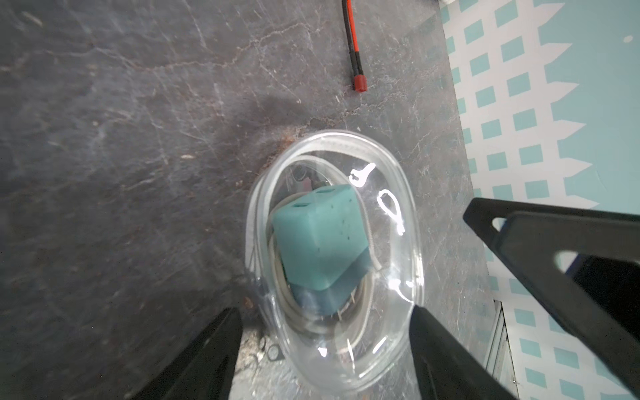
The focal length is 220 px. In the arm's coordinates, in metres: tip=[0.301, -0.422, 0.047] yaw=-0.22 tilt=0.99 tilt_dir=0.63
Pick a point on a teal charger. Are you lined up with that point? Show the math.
Teal charger: pixel (318, 236)
Spot straight below the gripper: (278, 306)
Offset right in the image: about -0.008 m (measured parallel to the ground, though from here the point appears right of the landing spot)
Offset up in the image: about 0.033 m
Image right, in the arm's axes = (cos(yaw), sin(yaw)) = (cos(-0.22), sin(-0.22)) = (0.976, -0.218)
Image up, in the arm's axes = (-sin(yaw), cos(yaw)) = (0.218, 0.976)
Move = offset right * image right + offset up * image up = -0.008 * (0.976, -0.218) + 0.033 * (0.218, 0.976) = (-0.001, 0.034) m
Goal = tip + move = (0.301, -0.422) + (-0.001, 0.034) = (0.300, -0.388) m
Distance to move = sqrt((-0.001)^2 + 0.034^2) = 0.034 m
Lined up (within 0.02 m)? 0.034 >= 0.02, so no
